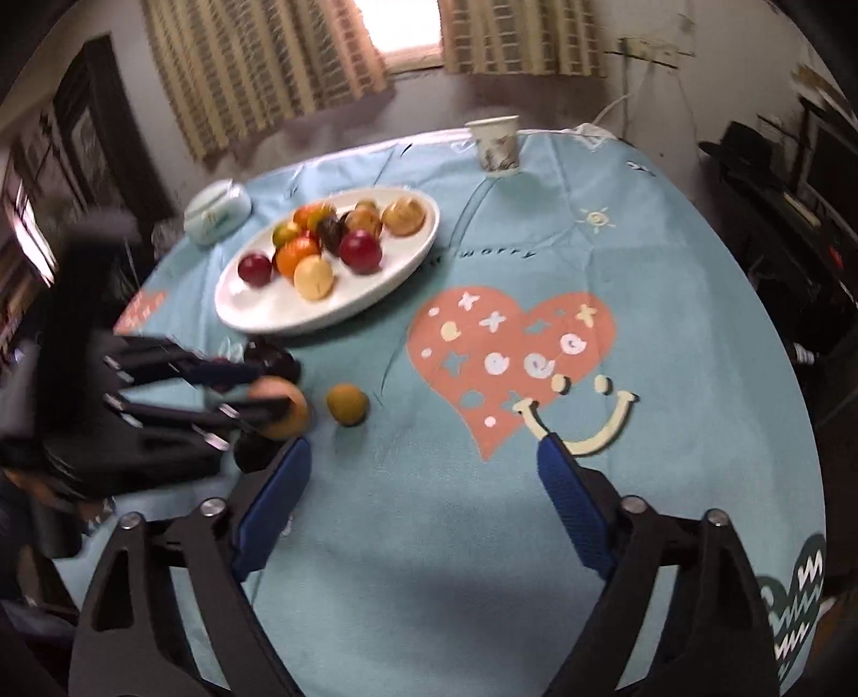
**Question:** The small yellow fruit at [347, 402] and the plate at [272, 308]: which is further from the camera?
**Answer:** the plate

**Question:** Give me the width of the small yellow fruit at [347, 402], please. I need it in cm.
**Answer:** approximately 2.9 cm

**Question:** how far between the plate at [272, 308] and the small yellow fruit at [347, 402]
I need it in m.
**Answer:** approximately 0.159 m

